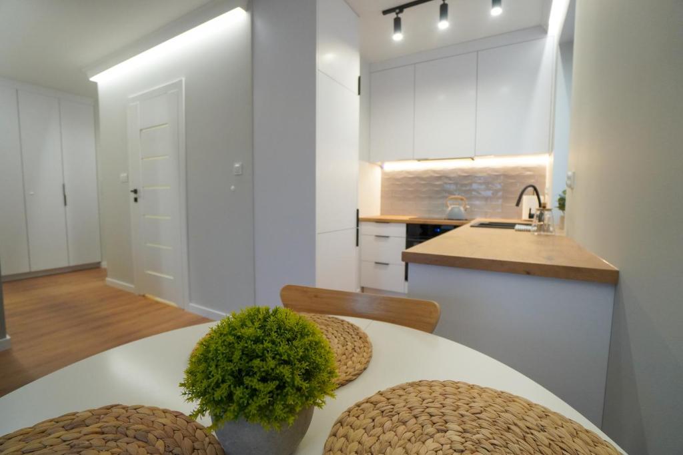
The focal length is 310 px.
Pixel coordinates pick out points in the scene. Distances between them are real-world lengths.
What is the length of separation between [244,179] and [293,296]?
1764 mm

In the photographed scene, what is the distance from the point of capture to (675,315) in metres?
0.59

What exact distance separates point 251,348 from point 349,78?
2.66 meters

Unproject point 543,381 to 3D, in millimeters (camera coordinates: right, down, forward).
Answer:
(677, 517, 1044)

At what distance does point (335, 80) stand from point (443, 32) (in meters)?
1.37

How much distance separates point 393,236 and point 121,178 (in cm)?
326

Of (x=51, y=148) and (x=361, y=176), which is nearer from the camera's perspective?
(x=361, y=176)

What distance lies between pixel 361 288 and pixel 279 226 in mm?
1631

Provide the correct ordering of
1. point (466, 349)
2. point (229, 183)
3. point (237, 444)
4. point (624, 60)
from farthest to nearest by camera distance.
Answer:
point (229, 183), point (624, 60), point (466, 349), point (237, 444)

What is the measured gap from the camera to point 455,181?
373 centimetres

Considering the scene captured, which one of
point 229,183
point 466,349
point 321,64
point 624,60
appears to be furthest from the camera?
point 229,183

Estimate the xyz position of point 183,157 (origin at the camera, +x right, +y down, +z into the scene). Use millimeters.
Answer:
(-1498, -665, 2953)

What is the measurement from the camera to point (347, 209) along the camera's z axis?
2664mm

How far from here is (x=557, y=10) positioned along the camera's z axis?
2.54 meters

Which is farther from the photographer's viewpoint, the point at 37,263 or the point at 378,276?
the point at 37,263

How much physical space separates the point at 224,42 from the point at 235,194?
128cm

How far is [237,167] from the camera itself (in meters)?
2.59

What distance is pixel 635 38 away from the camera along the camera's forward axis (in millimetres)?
842

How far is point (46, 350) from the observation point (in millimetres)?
2346

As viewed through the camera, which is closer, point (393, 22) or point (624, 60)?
point (624, 60)

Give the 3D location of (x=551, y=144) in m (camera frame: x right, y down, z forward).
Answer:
(1.90, -0.75, 2.82)

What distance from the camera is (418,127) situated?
3.50 m

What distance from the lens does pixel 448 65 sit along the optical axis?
328 centimetres
